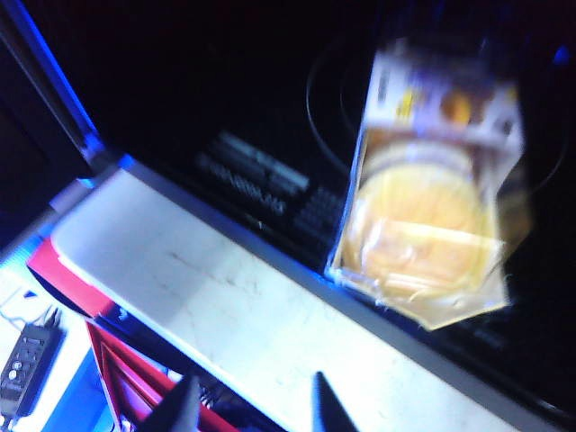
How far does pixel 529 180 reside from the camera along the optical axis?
223 millimetres

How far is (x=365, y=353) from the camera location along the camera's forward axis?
0.767ft

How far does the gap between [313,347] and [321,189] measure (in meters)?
0.092

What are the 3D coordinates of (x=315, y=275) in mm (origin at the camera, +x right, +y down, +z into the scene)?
(11, 30, 200)

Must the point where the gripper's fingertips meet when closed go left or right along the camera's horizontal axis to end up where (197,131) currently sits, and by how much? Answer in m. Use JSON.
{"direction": "left", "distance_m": 0.046}

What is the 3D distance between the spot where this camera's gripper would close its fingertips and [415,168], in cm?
9.5

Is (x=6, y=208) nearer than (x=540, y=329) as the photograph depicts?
No

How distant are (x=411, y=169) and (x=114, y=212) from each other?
8.30 inches

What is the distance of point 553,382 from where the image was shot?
0.174m

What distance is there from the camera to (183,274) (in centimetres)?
25.7

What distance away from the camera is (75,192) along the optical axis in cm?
26.0

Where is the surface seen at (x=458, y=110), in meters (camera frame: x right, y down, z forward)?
(0.061, -0.039, 0.152)

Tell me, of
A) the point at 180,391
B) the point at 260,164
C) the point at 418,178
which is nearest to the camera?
the point at 180,391

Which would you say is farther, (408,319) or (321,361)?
(321,361)

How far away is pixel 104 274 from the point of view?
25.8 centimetres

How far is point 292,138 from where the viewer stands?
0.234 metres

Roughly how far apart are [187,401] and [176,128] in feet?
0.592

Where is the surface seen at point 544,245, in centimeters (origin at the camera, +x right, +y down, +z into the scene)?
(12.5, 1.5, 20.4)

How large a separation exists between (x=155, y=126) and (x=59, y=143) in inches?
2.06

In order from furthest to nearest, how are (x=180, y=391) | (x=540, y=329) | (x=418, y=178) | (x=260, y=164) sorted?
1. (x=260, y=164)
2. (x=540, y=329)
3. (x=418, y=178)
4. (x=180, y=391)

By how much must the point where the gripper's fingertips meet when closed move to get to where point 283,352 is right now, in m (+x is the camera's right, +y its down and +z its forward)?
(0.003, 0.042, 0.139)

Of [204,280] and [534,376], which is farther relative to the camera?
[204,280]

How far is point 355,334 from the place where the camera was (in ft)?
0.782

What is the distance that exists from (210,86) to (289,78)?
49 millimetres

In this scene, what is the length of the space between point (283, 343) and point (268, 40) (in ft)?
0.626

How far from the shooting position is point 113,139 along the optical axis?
24.2 cm

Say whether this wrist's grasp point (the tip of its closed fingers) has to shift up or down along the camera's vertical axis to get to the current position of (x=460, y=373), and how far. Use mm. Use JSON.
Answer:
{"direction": "down", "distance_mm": 36}
